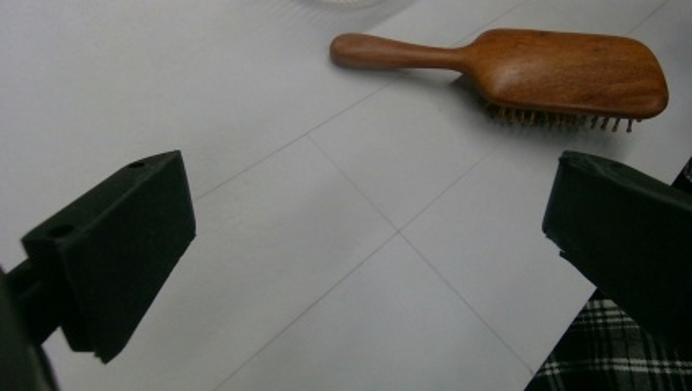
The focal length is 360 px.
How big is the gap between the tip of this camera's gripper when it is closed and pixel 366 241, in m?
0.114

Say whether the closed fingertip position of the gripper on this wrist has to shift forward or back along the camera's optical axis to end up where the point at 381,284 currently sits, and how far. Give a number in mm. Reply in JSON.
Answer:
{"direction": "forward", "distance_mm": 99}

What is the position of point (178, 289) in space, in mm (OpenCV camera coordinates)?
(-90, 50, 190)

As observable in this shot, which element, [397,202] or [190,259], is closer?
[190,259]

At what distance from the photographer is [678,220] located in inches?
2.44

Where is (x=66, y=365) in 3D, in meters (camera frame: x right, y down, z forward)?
(-0.133, 0.081, 0.167)

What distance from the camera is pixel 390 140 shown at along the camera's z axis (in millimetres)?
255

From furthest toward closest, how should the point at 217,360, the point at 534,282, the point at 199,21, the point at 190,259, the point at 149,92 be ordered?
the point at 199,21
the point at 149,92
the point at 534,282
the point at 190,259
the point at 217,360

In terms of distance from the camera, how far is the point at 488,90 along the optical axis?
248 millimetres

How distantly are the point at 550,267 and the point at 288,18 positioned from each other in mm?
277

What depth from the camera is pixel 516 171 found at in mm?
257

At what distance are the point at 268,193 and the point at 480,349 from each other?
0.506ft

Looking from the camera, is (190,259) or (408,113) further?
(408,113)

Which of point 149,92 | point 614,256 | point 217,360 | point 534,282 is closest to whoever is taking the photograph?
point 614,256

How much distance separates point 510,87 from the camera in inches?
9.62

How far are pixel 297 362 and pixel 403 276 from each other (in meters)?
0.076

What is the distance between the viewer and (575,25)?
350mm

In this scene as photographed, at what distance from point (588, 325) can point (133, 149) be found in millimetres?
303

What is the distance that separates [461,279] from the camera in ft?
0.703

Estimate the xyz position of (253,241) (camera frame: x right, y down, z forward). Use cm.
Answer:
(-5.4, 2.7, 20.8)

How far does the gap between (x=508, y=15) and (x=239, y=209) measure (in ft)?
1.035

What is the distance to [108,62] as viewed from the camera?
25.3cm

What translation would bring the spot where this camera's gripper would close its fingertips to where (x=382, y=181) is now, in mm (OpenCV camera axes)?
(20, -5, 131)

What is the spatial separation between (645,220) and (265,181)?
19.4 cm

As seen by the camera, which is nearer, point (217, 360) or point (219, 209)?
point (217, 360)

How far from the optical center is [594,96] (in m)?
0.236

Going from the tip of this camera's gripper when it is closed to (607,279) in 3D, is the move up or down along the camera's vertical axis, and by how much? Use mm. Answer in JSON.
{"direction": "down", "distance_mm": 23}
